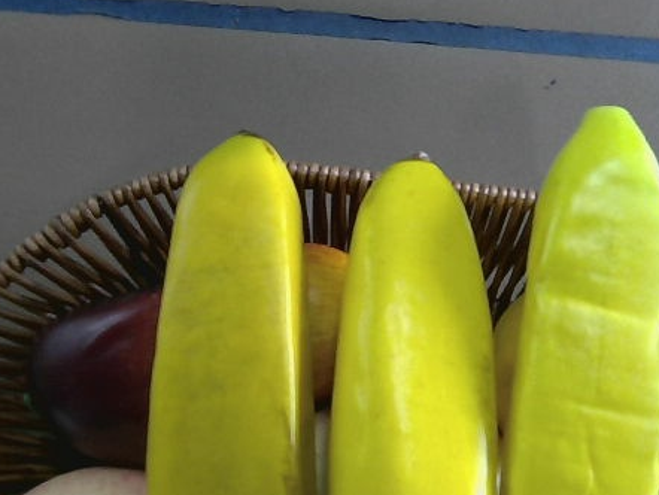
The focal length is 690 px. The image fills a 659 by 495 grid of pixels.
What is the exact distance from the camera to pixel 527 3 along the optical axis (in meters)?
0.284

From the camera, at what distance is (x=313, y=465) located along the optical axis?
6.47 inches

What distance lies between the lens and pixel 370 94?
28.0 cm

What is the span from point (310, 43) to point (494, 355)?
162mm

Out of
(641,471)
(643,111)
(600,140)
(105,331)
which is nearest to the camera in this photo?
(641,471)

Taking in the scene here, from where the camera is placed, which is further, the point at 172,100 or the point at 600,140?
the point at 172,100

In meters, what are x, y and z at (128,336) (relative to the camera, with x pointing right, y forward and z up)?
(-0.059, 0.206, -0.026)

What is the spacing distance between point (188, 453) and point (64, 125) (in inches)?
6.61

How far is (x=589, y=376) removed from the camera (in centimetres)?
15.2

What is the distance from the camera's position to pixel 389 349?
0.162 metres

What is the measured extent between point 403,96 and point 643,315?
0.498ft

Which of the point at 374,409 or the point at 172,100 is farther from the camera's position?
the point at 172,100

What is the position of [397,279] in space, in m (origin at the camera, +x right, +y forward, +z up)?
(0.017, 0.171, -0.008)

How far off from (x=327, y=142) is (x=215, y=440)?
14.7 centimetres

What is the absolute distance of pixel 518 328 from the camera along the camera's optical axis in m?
0.175

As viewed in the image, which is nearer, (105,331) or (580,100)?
(105,331)

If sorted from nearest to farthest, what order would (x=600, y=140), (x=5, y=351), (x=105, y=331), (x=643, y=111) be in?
(x=600, y=140), (x=105, y=331), (x=5, y=351), (x=643, y=111)

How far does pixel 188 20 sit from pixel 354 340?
0.174 metres

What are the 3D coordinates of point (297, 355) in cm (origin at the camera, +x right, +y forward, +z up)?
(-0.8, 16.8, -2.7)

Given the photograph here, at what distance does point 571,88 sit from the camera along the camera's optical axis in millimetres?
279

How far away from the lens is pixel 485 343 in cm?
16.8

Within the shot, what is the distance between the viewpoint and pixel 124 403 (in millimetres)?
203

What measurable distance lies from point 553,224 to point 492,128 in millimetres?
120
